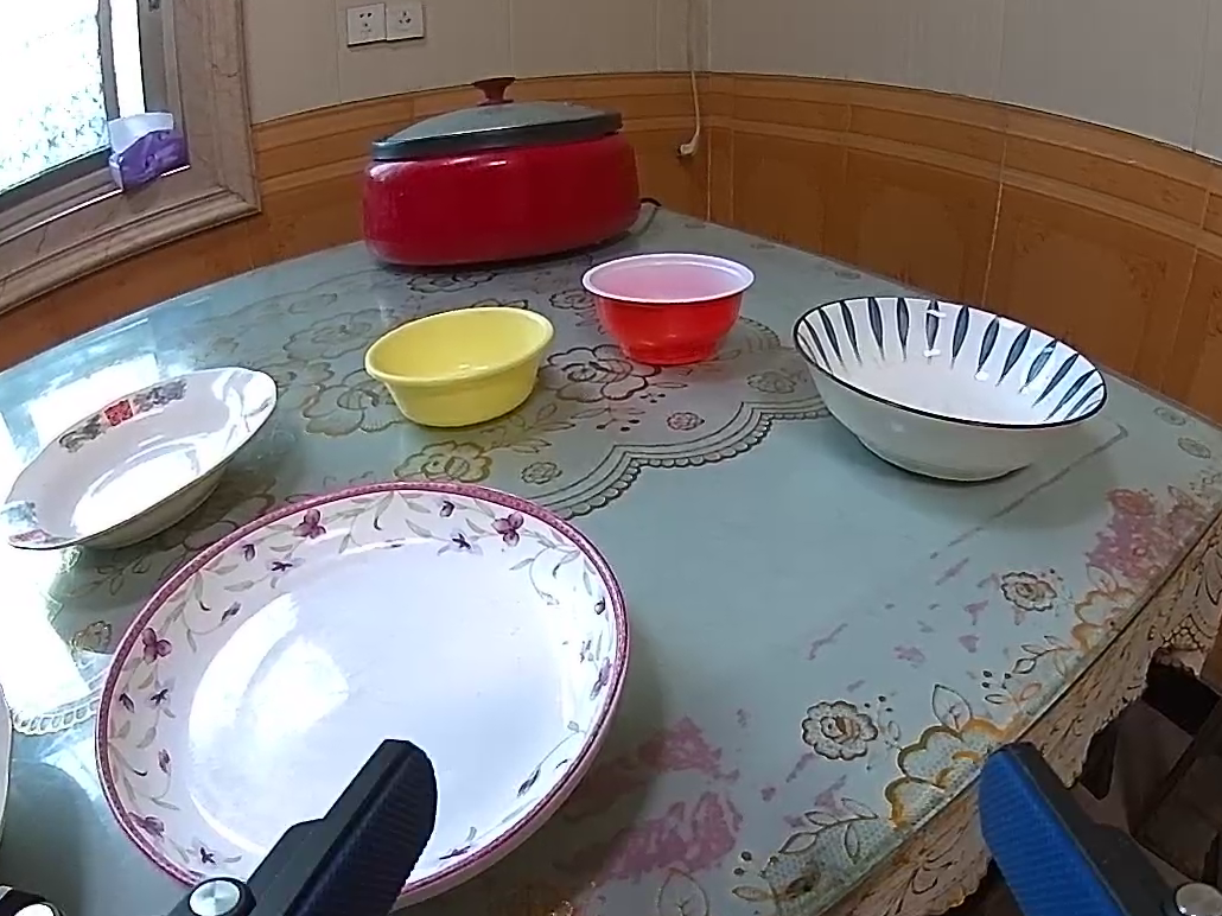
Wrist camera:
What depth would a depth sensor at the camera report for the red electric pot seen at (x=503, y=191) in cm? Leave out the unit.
64.8
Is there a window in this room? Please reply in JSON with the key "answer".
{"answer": "yes"}
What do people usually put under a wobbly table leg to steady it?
A folded piece of paper or cardboard
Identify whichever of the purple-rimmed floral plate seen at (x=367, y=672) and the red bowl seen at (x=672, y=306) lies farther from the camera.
red bowl
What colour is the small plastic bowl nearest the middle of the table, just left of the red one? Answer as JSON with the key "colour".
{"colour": "yellow"}
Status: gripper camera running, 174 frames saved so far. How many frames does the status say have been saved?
The status says 174 frames have been saved.
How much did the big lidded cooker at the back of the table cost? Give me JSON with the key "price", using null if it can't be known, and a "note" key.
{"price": null, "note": "The photo doesn't show what the cooker cost, so I can't tell."}
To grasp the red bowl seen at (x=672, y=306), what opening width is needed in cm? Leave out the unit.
9.6
